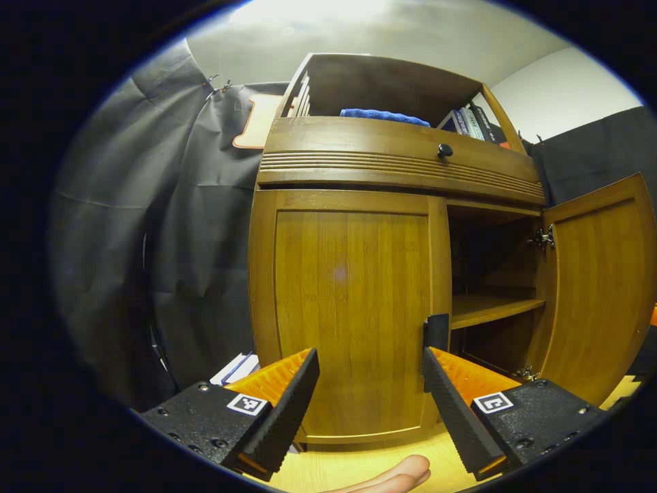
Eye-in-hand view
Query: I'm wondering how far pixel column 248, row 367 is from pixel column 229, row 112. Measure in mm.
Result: approximately 974 millimeters
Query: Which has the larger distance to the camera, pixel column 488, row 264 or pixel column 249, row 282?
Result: pixel column 488, row 264
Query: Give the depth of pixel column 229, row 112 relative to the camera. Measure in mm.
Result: approximately 678 millimeters
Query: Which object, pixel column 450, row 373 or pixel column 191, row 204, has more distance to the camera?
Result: pixel column 191, row 204
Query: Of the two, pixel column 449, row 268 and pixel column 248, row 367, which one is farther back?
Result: pixel column 248, row 367
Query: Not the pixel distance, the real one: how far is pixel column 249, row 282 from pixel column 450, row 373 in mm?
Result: approximately 242 millimeters
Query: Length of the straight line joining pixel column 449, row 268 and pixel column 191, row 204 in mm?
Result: approximately 722 millimeters
